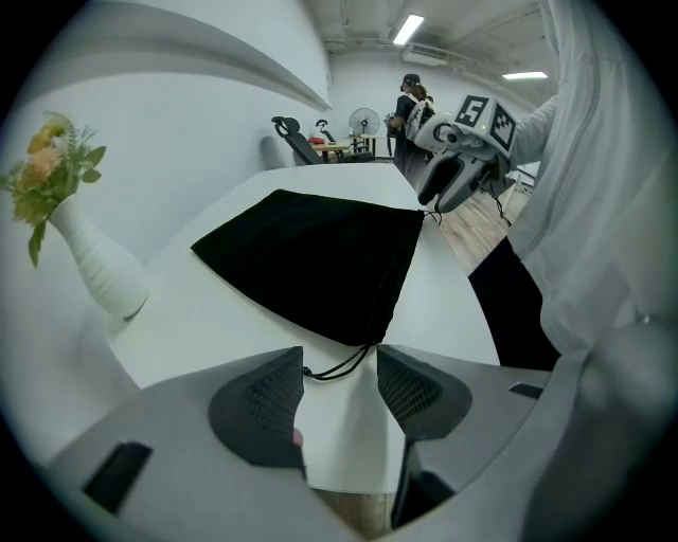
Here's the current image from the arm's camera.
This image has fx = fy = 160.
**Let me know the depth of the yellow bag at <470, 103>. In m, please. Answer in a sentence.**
I can't answer that: there isn't a yellow bag in the photo.

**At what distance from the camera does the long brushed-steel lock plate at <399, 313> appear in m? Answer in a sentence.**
I don't see a long brushed-steel lock plate.

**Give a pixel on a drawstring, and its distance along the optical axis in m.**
<341, 365>, 0.104 m

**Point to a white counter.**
<212, 318>

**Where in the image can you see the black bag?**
<318, 255>

